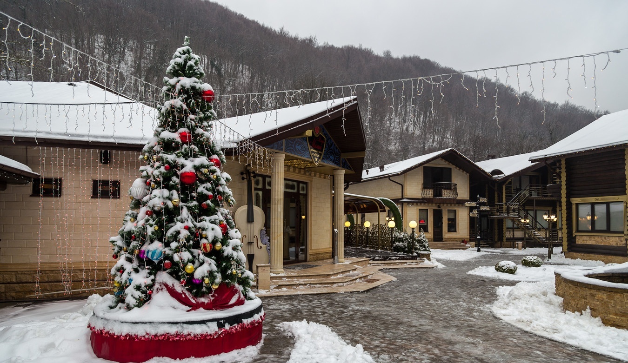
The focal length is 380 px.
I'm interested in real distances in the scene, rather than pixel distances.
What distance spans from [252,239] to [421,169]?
21.0 meters

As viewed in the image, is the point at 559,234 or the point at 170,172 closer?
the point at 170,172

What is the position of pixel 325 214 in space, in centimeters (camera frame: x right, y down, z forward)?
(49, 137, 1574)

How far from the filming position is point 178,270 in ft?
16.9

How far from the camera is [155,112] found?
35.7 ft

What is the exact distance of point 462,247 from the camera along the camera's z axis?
28.6m

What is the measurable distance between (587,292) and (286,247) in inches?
357

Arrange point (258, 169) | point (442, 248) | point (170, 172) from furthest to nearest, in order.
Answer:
point (442, 248) → point (258, 169) → point (170, 172)

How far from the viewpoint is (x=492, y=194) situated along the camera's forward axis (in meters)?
32.5

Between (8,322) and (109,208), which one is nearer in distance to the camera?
(8,322)

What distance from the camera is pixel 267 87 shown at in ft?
135

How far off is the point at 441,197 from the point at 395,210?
10.3 meters

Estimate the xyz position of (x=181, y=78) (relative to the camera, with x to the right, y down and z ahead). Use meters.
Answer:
(-2.00, -1.56, 5.73)

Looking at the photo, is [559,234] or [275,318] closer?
[275,318]

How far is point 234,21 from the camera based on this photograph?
179 ft

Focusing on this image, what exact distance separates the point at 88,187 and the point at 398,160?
48094 mm

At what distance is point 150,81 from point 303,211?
23358mm

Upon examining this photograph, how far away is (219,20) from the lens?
174 feet

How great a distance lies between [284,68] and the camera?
45.5 m

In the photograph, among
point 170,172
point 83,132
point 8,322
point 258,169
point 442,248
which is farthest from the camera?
point 442,248

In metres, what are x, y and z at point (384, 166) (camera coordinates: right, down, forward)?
(6.84, -1.48, 36.62)

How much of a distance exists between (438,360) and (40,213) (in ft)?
30.0

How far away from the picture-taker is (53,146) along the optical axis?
8875 mm
